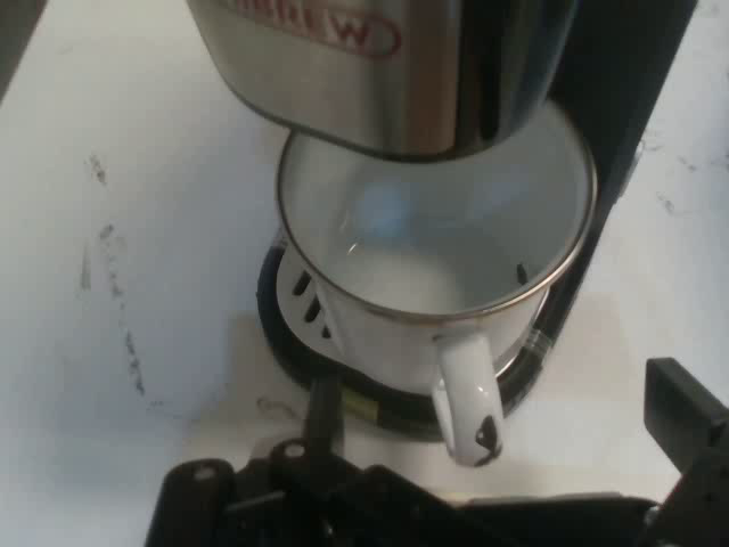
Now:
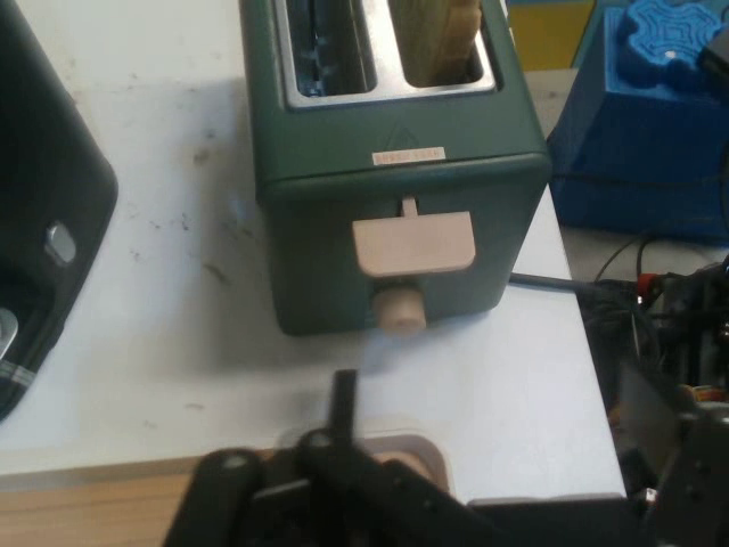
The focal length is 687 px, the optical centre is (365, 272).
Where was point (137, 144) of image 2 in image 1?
hidden
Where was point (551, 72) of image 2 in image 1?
out of view
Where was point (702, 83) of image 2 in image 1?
out of view
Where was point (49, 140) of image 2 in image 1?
[677, 2]
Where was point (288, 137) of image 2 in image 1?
out of view
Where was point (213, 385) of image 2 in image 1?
out of view
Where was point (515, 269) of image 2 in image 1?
out of view
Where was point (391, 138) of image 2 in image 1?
out of view
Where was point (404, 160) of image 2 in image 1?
out of view
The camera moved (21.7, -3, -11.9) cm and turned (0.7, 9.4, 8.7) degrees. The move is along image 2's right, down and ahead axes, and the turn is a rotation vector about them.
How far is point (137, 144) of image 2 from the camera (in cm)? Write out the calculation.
Same point in image 1: hidden, so can't triangulate
Depth ~ 47.5 cm
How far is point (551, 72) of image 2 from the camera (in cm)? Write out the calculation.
Same point in image 1: out of view, so can't triangulate
Depth ~ 123.5 cm
